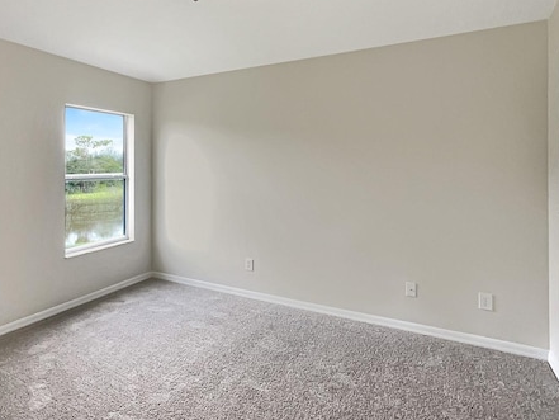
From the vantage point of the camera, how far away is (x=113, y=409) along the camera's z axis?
2000 mm

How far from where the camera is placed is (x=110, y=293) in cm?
390

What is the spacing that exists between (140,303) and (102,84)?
90.7 inches

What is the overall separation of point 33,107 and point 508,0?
360 centimetres

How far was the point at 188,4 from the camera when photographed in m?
2.43

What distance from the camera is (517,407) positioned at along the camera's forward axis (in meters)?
2.30

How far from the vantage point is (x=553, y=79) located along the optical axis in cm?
276

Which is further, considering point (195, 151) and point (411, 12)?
point (195, 151)

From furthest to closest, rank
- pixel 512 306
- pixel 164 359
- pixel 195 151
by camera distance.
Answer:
1. pixel 195 151
2. pixel 512 306
3. pixel 164 359

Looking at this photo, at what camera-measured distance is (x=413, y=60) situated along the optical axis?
10.8 feet

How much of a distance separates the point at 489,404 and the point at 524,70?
2.26 meters

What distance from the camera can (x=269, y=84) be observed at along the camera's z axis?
383 centimetres

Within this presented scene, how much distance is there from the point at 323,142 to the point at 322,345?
1.81 metres

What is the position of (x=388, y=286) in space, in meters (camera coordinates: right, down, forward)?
(0.93, 0.67, 3.45)

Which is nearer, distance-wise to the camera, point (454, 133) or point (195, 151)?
point (454, 133)

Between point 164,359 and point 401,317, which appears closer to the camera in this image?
point 164,359

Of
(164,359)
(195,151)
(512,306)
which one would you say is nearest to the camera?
(164,359)

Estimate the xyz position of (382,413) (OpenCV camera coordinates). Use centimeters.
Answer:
(56, 113, 217)

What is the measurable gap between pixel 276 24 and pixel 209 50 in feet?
2.59

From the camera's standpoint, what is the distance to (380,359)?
9.22ft

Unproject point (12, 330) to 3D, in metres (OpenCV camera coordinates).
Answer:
(-2.25, 1.01, 2.88)

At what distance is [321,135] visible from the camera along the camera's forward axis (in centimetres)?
364

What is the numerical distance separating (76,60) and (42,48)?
0.38 metres
